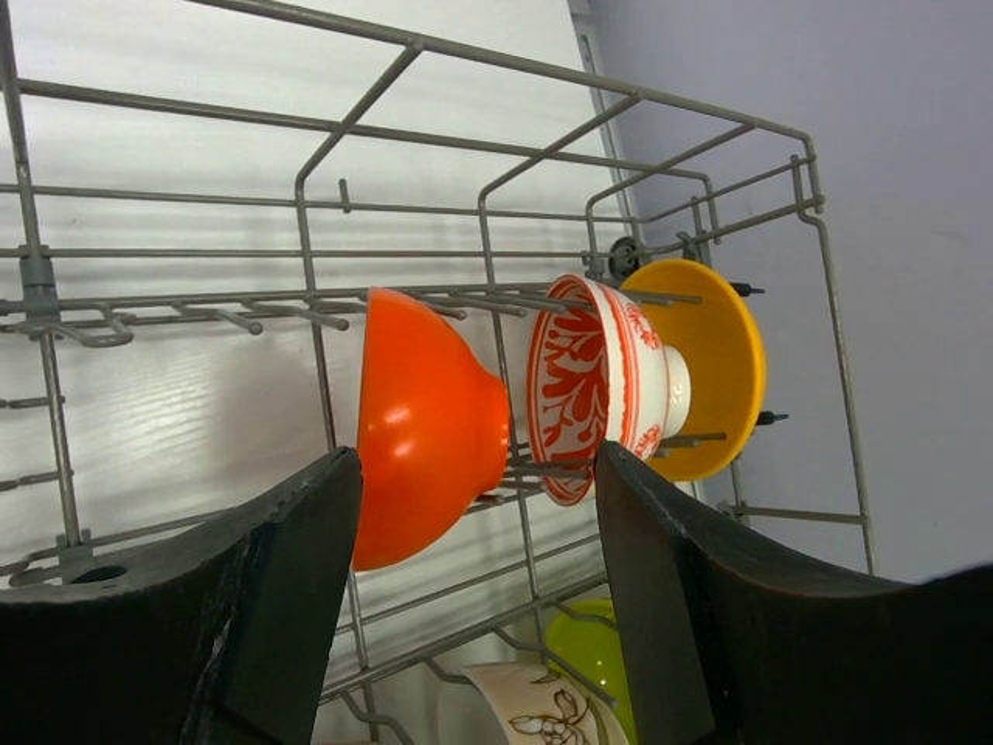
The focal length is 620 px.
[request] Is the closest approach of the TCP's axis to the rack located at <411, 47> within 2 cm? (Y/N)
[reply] N
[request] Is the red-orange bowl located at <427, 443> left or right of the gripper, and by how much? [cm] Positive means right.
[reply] -1.9
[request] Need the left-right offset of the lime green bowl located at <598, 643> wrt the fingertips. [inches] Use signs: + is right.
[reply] +2.4
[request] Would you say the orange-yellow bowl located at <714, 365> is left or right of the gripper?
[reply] right
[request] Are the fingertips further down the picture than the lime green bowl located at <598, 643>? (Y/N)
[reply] N
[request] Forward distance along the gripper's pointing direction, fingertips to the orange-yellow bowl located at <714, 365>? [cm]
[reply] 13.0
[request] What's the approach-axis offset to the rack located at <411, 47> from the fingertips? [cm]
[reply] 12.8
